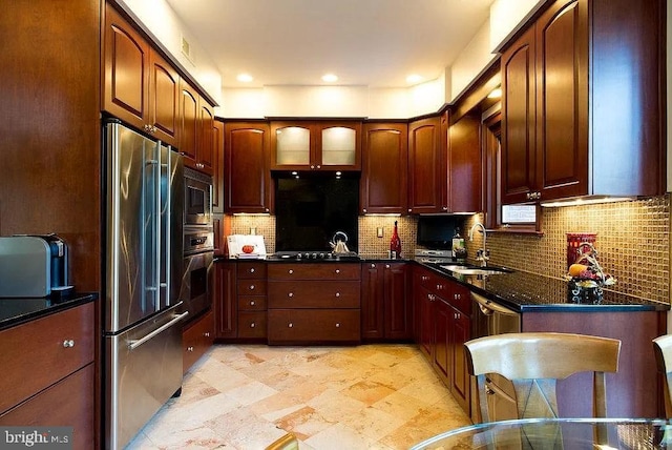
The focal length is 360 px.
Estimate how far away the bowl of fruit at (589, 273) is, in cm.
183.5
